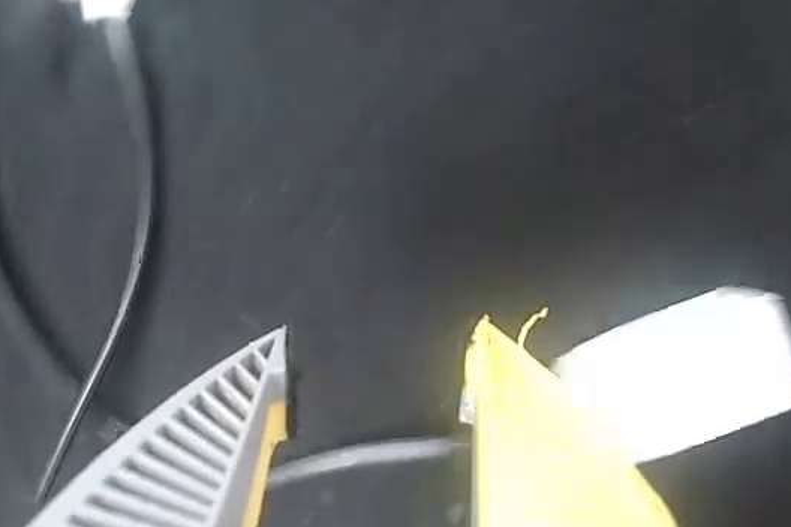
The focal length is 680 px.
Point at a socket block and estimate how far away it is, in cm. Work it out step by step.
Position in the image: (680, 370)
Opposite edges: (659, 309), (709, 441)
Size in pixels = sqrt((709 - 659)^2 + (441 - 309)^2) = 141 px
Physical size ≈ 3.3 cm
Depth = focal length * physical size / size in pixels = 680 * 3.3 / 141 = 15.9 cm
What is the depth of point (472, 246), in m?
0.185
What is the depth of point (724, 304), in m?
0.168
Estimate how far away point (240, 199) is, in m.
0.187
